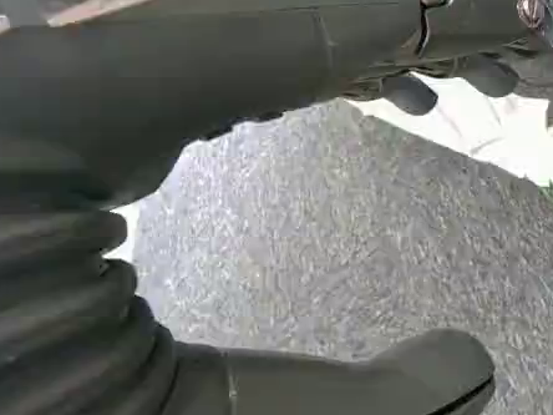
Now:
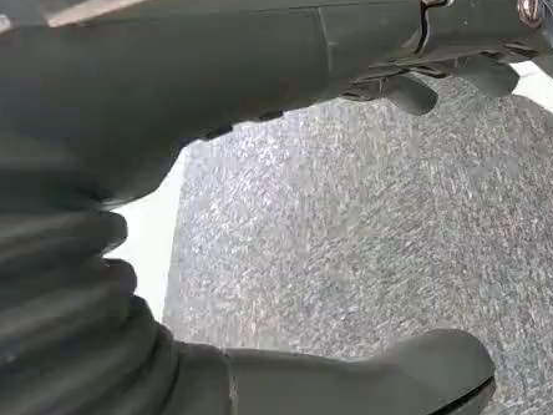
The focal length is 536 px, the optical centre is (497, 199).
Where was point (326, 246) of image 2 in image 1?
[291, 319]
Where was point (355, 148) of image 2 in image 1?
[318, 216]
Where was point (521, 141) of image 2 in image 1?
[487, 204]
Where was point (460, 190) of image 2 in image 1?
[428, 255]
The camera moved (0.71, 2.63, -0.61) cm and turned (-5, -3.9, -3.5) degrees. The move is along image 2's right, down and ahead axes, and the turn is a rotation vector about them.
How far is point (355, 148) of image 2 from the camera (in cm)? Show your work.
In image 1: (318, 216)
Lens distortion: small
Corrected for the turn = (318, 216) rotated by (5, 3.9, 3.5) degrees = (358, 160)
Parallax in y = 160 - 148 = 12 px
Pixels from centre = 160 - 199 = -39 px
Depth = (focal length · move down - pixels from centre · move ahead) / parallax = (536 · 2.63 - (-39) · (-0.61)) / 12 = (1409.68 - 23.79) / 12 = 1385.89 / 12 = 115.5 cm
